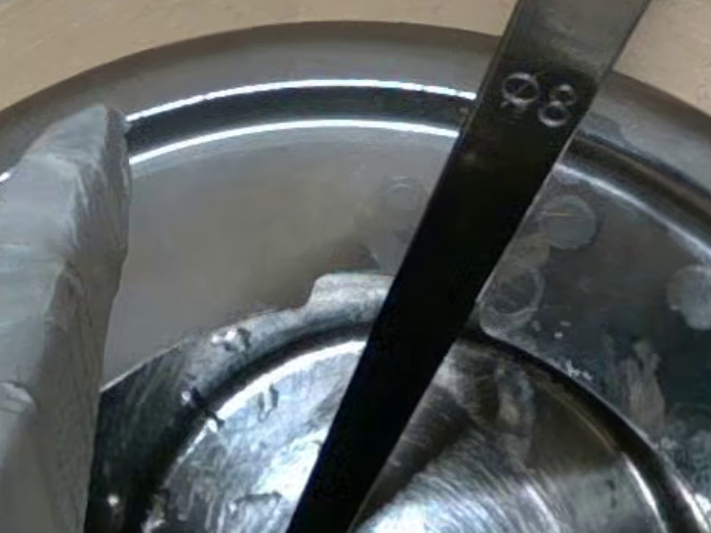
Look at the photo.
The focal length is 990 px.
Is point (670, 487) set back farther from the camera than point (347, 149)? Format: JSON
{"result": false}
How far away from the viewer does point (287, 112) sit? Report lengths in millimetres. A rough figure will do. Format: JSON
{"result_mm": 183}
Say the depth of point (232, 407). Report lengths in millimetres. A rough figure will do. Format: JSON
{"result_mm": 171}
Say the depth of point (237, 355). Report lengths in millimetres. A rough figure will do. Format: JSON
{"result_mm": 174}
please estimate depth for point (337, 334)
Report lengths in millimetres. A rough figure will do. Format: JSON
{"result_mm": 172}
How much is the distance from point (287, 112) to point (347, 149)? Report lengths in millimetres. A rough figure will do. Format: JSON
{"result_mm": 13}
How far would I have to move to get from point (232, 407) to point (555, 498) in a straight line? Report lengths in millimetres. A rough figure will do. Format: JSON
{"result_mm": 55}
